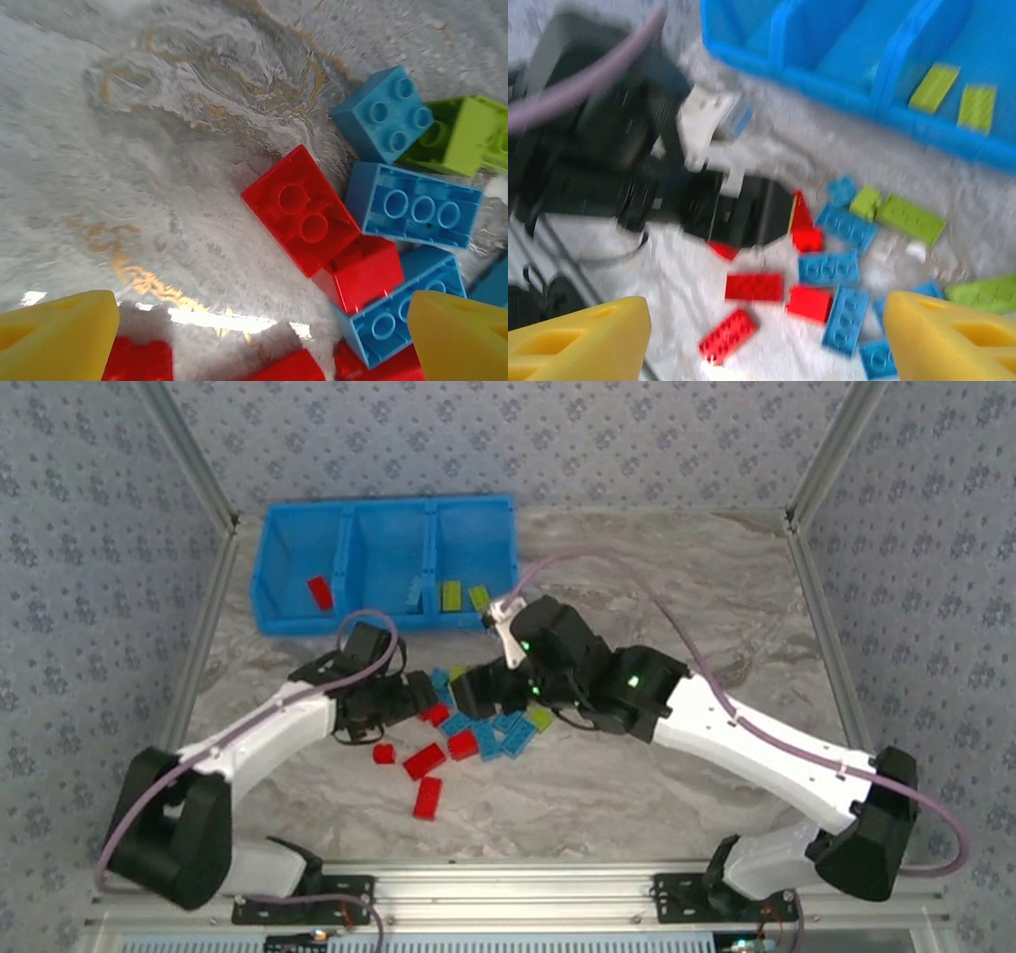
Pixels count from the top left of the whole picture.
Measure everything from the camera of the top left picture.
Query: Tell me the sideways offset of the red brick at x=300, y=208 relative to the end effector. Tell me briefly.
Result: Roughly 15 mm to the right for the red brick at x=300, y=208.
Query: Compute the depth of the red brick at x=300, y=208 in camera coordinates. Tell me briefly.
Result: About 127 mm from the camera.
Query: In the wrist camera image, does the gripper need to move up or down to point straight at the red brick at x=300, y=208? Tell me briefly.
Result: Move up in the image.
